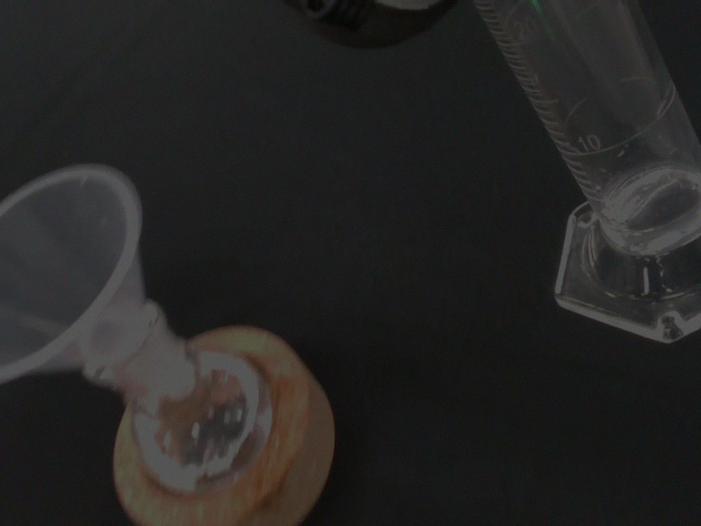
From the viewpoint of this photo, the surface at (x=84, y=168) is seventeen inches away.
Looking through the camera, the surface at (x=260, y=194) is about fourteen inches away.
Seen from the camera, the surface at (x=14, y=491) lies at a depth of twelve inches.
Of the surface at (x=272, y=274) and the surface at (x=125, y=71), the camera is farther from the surface at (x=125, y=71).
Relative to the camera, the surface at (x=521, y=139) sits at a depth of thirteen inches.
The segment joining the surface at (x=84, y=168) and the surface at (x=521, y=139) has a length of eleven inches.
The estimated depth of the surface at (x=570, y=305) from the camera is eleven inches.
